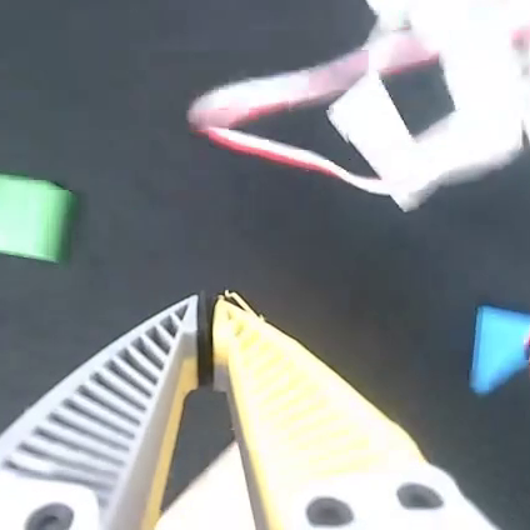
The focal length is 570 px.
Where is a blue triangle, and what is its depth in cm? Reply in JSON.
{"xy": [498, 348], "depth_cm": 24.7}
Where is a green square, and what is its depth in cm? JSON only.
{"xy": [18, 218], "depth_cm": 26.8}
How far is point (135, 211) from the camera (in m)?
0.269
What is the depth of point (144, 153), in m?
0.273
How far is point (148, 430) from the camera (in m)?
0.090
